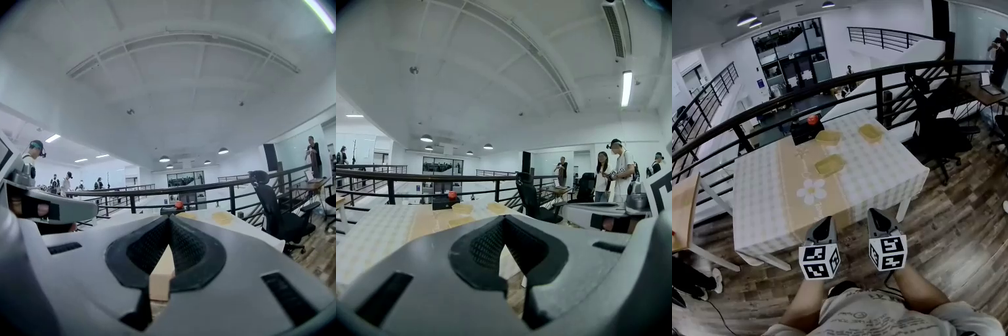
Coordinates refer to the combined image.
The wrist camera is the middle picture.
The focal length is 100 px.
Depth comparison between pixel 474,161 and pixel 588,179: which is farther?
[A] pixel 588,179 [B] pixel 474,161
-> [B] pixel 474,161
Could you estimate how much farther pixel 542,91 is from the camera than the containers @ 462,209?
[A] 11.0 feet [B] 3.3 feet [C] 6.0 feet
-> [C] 6.0 feet
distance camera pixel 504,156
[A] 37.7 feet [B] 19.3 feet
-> [B] 19.3 feet
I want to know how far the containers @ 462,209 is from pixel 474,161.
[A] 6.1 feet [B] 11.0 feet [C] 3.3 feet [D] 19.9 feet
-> [D] 19.9 feet
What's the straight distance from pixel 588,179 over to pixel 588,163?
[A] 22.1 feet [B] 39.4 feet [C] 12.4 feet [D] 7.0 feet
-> [C] 12.4 feet
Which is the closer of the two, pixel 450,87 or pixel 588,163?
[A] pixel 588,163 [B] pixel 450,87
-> [B] pixel 450,87
